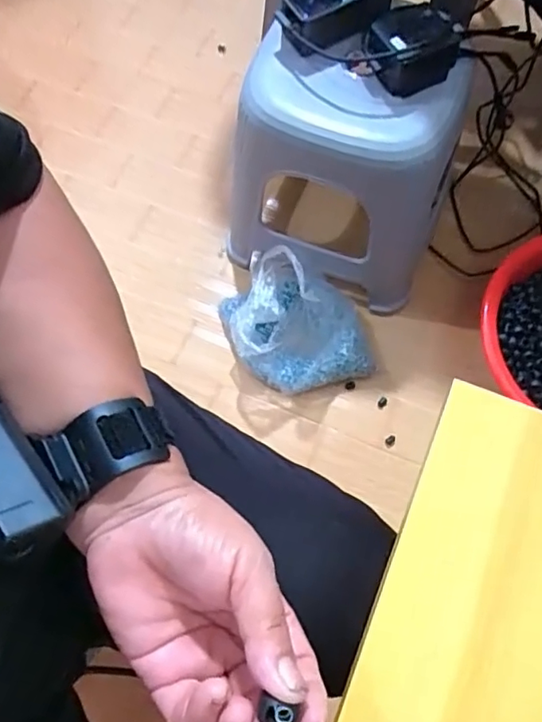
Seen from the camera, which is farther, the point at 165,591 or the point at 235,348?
the point at 235,348

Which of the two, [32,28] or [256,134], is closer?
[256,134]

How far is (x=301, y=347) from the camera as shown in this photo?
0.807 meters

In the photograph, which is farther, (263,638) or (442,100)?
(442,100)

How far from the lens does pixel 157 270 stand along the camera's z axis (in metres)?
0.937

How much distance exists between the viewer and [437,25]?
0.661 m

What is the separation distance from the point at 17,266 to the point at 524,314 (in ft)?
2.200

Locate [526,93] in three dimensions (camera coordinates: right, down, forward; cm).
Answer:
(40.6, -42.4, 89.9)

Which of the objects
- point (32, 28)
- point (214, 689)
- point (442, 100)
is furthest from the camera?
point (32, 28)

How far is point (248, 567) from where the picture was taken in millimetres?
234

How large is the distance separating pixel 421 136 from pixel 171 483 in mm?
534

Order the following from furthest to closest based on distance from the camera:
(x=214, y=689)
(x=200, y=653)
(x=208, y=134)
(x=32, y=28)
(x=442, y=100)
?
(x=32, y=28), (x=208, y=134), (x=442, y=100), (x=200, y=653), (x=214, y=689)

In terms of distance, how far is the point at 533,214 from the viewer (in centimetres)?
90.8

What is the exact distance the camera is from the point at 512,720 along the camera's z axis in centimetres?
25.5

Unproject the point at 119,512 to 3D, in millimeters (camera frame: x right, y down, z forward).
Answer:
(-68, 68, 252)

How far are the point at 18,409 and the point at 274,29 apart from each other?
23.34 inches

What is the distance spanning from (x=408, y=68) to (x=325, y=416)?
1.483 ft

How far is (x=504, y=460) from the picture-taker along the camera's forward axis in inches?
11.77

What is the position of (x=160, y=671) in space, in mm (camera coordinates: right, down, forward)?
(-48, 135, 240)

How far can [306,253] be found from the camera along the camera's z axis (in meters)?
0.782

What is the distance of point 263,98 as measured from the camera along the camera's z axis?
0.671 m

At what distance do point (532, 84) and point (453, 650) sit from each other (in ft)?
2.994

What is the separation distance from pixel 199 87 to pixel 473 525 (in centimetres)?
108.5
